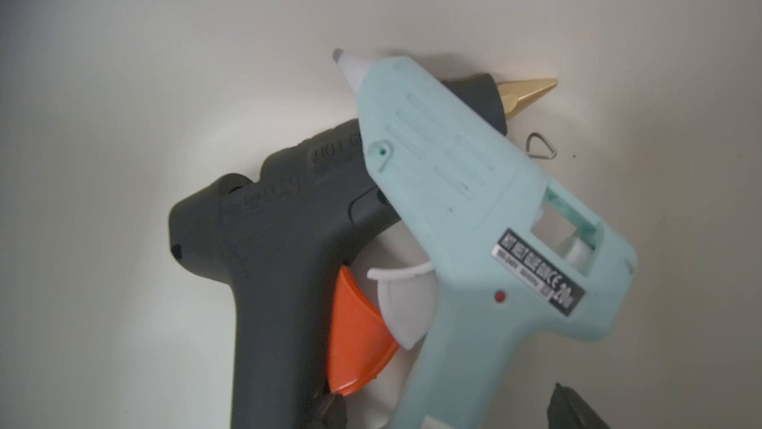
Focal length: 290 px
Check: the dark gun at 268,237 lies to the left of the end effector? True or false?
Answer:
true
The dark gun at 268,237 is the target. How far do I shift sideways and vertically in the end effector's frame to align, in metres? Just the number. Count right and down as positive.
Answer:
[-0.059, -0.039]
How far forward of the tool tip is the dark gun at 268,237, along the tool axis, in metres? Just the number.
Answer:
0.030
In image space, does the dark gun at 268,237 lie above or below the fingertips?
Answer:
above
